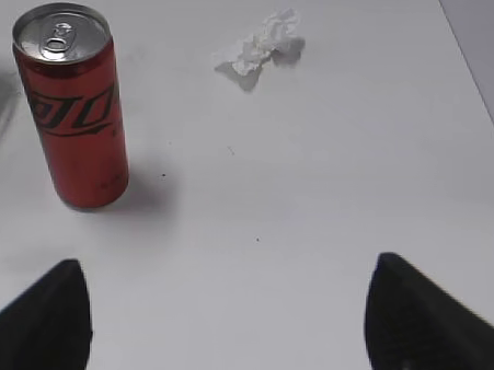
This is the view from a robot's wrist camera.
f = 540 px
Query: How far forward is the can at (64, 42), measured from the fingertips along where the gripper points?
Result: about 205 millimeters
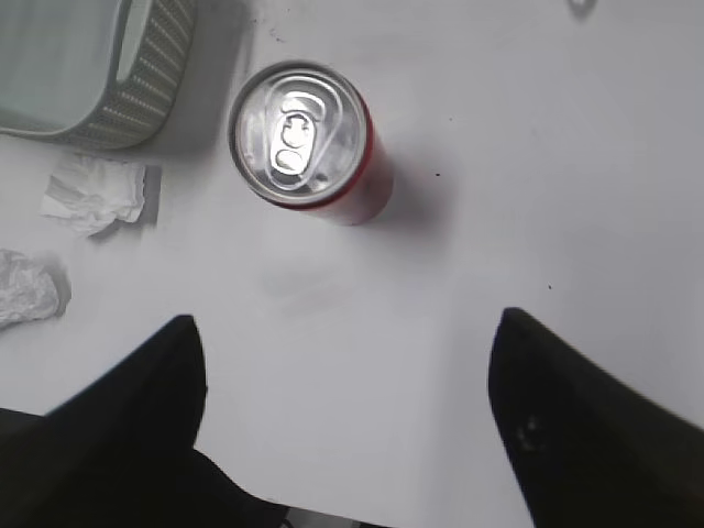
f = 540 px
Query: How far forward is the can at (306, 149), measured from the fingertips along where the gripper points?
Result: about 104 millimeters
